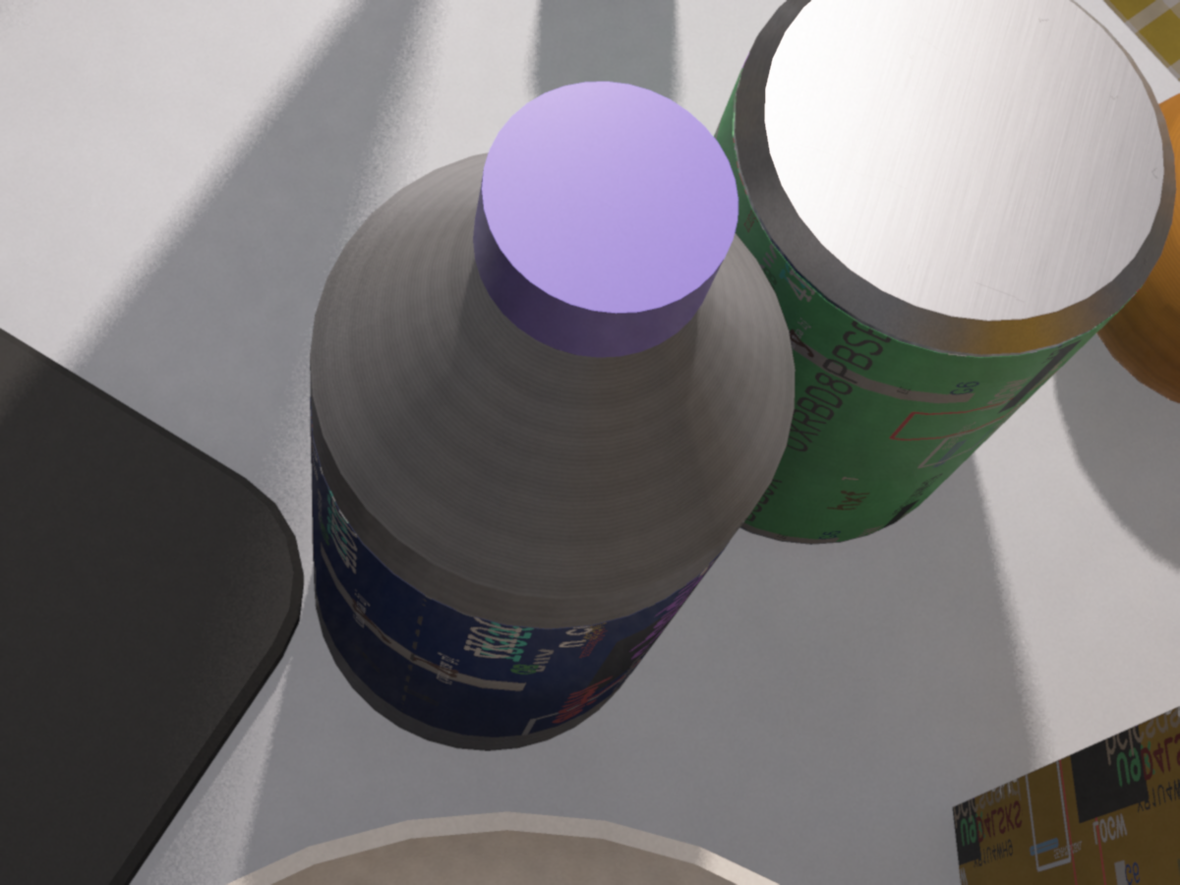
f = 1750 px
what is distance of the bottle at 538,416 to the camera
Measure in millimetres. It's 220 millimetres away.
Estimate the camera's range to the spot at 1028,412. Measure in millimetres. Close to 388 millimetres.
Is the distance from the camera to the can at 933,229 greater than the distance to the spot at 131,8? no
Please report the distance between the lens and the spot at 371,671. Measure in millimetres. Close to 318 millimetres.
Say the depth of the spot at 954,274. Measure in millimetres. It's about 271 millimetres away.
In terms of depth, which comes first from the camera: the spot at 969,70 or the spot at 298,284? The spot at 969,70 is in front.
